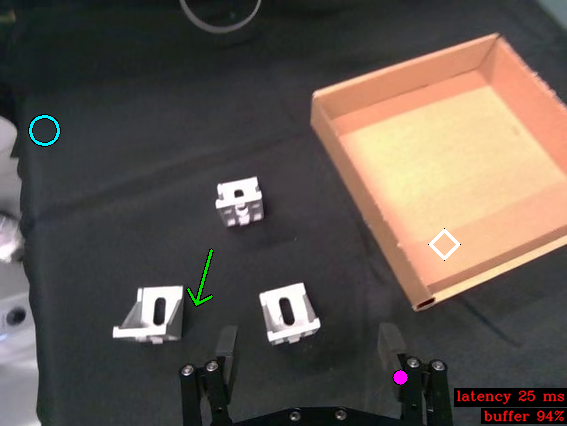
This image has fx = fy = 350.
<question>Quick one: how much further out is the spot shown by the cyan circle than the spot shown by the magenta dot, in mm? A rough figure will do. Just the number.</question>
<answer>207</answer>
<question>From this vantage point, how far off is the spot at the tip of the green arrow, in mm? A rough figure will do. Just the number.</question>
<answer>272</answer>
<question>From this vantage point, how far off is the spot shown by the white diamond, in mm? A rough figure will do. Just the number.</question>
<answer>292</answer>
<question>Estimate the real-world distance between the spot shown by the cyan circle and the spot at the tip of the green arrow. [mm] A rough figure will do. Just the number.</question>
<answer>234</answer>
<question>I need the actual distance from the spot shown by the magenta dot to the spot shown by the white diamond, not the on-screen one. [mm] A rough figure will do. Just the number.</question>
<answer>189</answer>
